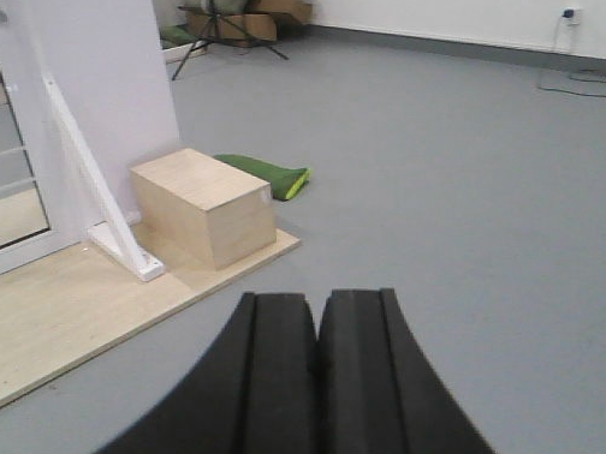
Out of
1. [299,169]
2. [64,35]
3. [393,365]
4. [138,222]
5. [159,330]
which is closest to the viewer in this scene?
[393,365]

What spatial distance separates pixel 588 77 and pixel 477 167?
50.63 inches

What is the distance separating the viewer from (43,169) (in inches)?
72.65

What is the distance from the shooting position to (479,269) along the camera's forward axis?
1.683 meters

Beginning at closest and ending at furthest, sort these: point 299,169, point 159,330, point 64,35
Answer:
point 159,330
point 64,35
point 299,169

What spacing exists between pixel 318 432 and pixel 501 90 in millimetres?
3188

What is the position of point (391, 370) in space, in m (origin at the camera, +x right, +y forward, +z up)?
(0.016, 0.113, -0.027)

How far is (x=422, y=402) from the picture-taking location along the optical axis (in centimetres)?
10.4

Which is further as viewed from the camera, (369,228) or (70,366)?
(369,228)

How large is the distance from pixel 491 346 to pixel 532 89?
6.517 feet

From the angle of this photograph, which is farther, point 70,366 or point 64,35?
point 64,35

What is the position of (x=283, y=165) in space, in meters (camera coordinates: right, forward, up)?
(-0.083, 2.455, 0.258)

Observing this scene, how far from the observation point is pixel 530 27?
3.233m

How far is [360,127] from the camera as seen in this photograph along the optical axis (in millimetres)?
2756

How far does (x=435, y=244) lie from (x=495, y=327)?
406 mm

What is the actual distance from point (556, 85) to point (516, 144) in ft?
2.714

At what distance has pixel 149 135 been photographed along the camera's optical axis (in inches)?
79.64

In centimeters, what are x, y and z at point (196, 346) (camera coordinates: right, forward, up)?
(-26.4, 151.1, -29.5)

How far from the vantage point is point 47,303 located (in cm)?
171.4

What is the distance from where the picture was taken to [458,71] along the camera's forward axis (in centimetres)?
336.9

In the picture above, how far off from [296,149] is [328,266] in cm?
94.6

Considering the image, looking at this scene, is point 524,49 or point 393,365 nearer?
point 393,365

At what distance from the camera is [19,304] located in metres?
1.729
